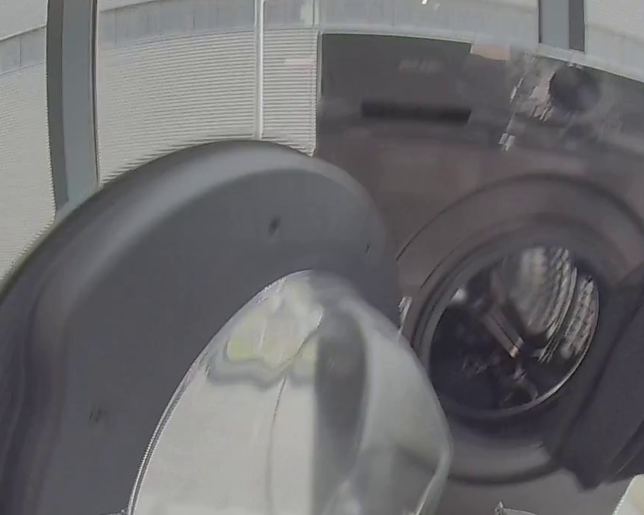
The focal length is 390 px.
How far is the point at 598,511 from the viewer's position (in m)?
0.529

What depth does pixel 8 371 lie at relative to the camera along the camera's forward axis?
113 millimetres

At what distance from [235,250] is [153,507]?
0.441ft

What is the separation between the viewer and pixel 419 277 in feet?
1.535

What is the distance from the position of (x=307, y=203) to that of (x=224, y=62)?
1.081 metres

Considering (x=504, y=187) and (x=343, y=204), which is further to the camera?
(x=504, y=187)

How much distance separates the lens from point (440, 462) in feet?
1.036

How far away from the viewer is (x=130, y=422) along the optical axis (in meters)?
0.143

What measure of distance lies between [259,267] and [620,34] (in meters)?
1.428

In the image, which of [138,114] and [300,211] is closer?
[300,211]

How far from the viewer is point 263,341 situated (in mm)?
219

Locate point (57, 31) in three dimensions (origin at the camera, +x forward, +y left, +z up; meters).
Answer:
(0.951, 0.762, 0.700)

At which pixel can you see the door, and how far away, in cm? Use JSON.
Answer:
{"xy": [186, 407], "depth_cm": 17.2}

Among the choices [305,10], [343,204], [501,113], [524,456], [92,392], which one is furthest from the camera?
[305,10]

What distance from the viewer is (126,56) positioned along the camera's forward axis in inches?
43.92

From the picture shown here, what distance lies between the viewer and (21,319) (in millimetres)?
116

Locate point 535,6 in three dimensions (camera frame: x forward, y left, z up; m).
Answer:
(1.038, -0.652, 0.796)

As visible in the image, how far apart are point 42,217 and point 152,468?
53.06 inches
